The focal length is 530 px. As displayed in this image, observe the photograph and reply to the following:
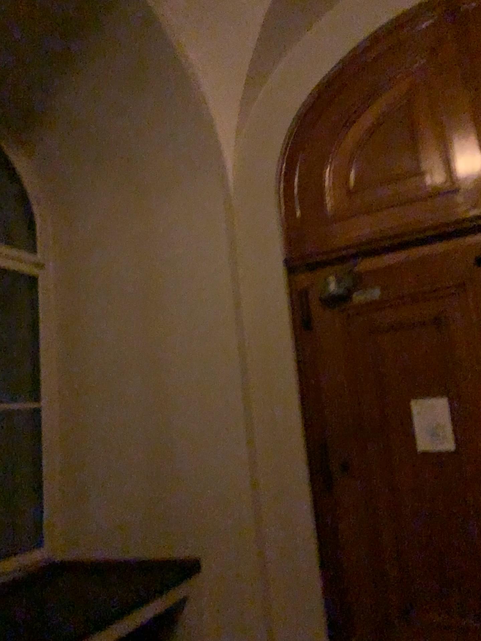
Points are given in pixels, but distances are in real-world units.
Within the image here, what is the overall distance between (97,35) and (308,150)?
159 centimetres

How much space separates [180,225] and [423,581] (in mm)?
2743

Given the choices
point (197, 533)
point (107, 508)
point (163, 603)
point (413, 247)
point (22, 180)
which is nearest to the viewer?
point (163, 603)

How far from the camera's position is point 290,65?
3.85 metres

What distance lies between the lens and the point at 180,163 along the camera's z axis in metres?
3.87

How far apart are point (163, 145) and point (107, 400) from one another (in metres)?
1.89

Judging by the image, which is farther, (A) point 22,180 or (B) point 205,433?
(A) point 22,180

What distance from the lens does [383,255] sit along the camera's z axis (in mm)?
3363

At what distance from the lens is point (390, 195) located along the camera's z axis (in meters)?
3.49

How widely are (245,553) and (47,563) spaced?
1344 mm

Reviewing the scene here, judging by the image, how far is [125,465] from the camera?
12.2ft

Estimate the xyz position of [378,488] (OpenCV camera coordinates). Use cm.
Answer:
(84, 106, 322)

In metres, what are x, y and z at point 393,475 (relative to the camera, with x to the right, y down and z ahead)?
(0.92, 0.97, 3.17)

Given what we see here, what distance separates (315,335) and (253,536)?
4.45 feet

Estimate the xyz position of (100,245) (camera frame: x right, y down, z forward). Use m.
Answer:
(-1.06, -0.52, 4.04)

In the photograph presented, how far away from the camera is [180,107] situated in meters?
3.77

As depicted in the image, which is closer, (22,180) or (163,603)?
(163,603)

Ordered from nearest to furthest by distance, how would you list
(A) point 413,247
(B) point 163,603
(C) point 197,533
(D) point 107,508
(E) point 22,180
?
(B) point 163,603 < (A) point 413,247 < (C) point 197,533 < (D) point 107,508 < (E) point 22,180

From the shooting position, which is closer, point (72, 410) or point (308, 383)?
point (308, 383)

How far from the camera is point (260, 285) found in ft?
12.2

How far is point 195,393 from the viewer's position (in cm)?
362

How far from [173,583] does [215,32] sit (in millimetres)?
3539

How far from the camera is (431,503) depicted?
9.94 feet
